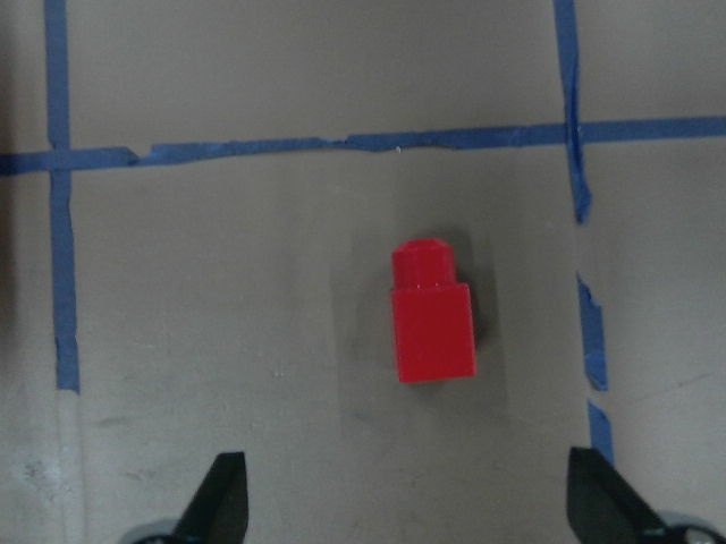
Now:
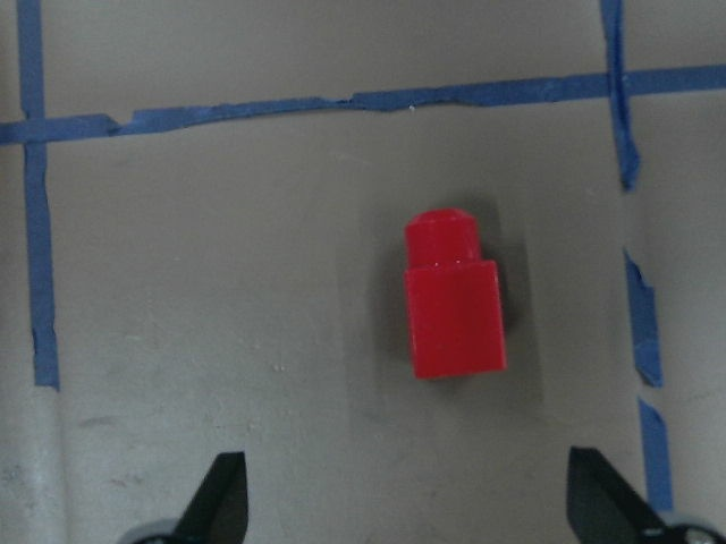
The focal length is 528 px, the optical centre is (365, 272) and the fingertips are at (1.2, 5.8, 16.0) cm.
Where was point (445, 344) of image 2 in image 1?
[425, 354]
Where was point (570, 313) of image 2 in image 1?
[530, 327]
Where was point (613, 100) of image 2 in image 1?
[569, 146]
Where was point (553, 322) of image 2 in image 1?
[516, 335]
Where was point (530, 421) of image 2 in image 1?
[496, 419]
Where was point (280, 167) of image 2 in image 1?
[283, 198]
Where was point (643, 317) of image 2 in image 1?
[592, 331]
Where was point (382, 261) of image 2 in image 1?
[371, 281]
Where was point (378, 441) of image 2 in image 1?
[365, 437]
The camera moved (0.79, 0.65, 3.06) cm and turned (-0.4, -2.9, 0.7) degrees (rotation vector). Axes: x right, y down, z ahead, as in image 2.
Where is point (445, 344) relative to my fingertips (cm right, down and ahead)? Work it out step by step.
Match in image 1: (425, 354)
Lens distortion: small
With the camera's turn undone = (425, 354) rotated by (0.4, 2.9, -0.7) degrees = (453, 350)
Parallax in x = 453 - 445 = 8 px, too small to triangulate
Depth by eye ≈ 17.5 cm
Right of the camera = (x - centre x) * depth / focal length = (445 - 365) * 17.5 / 528 = 2.7 cm
Down from the camera = (y - centre y) * depth / focal length = (344 - 272) * 17.5 / 528 = 2.4 cm
Offset = (right, down, depth) - fingertips = (2.7, 2.4, 17.5) - (1.2, 5.8, 16.0) = (1.5, -3.4, 1.5) cm
Between the fingers? no
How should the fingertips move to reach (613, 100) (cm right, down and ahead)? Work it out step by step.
Match in image 1: (569, 146)
Lens distortion: small
With the camera's turn undone = (569, 146) rotated by (0.4, 2.9, -0.7) degrees = (599, 137)
Parallax in y = 137 - 100 = 37 px
Pixels from centre = 137 - 272 = -135 px
Depth = (focal length * move down - pixels from centre * move ahead) / parallax = (528 * 0.65 - (-135) * 3.06) / 37 = (343.2 - (-413.1)) / 37 = 756.3 / 37 = 20.4 cm
Right of the camera = (x - centre x) * depth / focal length = (613 - 365) * 20.4 / 528 = 9.6 cm
Down from the camera = (y - centre y) * depth / focal length = (100 - 272) * 20.4 / 528 = -6.6 cm
Offset = (right, down, depth) - fingertips = (9.6, -6.6, 20.4) - (1.2, 5.8, 16.0) = (8.4, -12.4, 4.4) cm
Between the fingers? no
